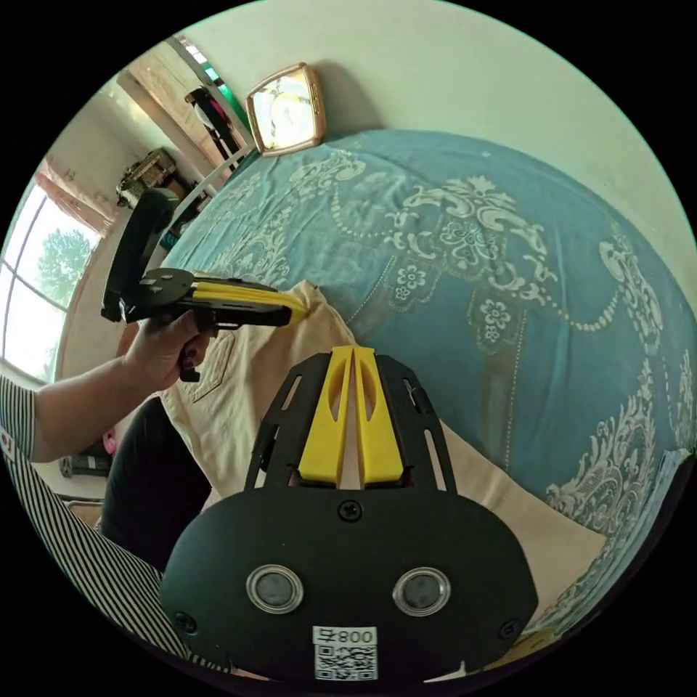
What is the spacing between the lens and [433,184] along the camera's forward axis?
0.300 meters

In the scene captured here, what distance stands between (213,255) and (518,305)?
26.64 inches

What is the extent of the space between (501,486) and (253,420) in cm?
30.1

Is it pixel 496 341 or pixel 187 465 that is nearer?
pixel 496 341

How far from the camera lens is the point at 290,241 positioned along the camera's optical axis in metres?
0.358

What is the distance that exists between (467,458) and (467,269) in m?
0.235

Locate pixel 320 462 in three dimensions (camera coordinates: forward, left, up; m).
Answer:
(0.063, 0.010, -0.035)

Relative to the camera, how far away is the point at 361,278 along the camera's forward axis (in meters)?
0.282

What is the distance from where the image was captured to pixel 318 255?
1.057 feet

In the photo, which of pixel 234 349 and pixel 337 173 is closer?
pixel 234 349

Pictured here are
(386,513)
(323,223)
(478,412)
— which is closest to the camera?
(386,513)

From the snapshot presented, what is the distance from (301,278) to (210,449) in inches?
12.05

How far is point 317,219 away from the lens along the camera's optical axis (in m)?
0.356

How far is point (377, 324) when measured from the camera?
0.254 metres

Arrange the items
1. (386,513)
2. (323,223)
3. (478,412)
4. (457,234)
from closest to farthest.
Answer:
(386,513)
(478,412)
(457,234)
(323,223)

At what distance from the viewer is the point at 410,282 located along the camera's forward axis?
0.257 meters

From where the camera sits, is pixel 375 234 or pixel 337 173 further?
pixel 337 173

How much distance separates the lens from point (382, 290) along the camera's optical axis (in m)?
0.266

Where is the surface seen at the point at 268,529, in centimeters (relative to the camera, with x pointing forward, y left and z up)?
(3.9, 2.1, -4.4)

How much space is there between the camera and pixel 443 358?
0.218m

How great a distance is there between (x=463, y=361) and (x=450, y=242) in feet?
0.611

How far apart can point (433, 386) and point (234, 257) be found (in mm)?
493

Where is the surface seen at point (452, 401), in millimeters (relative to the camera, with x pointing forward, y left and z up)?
(201, -110, -47)
